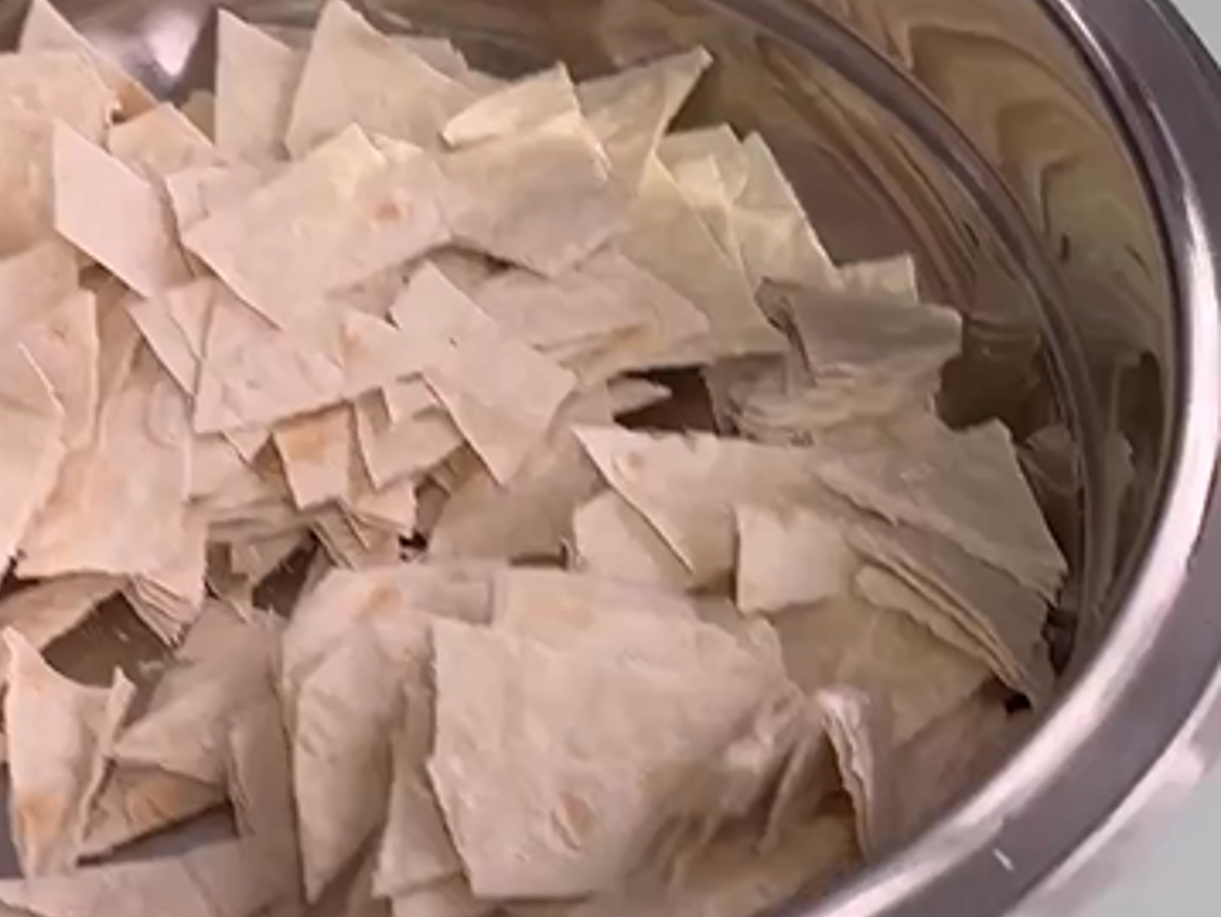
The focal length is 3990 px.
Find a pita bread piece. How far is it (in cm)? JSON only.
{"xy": [584, 744], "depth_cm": 47.8}
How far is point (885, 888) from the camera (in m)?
0.421
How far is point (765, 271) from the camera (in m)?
0.551
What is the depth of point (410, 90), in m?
0.564
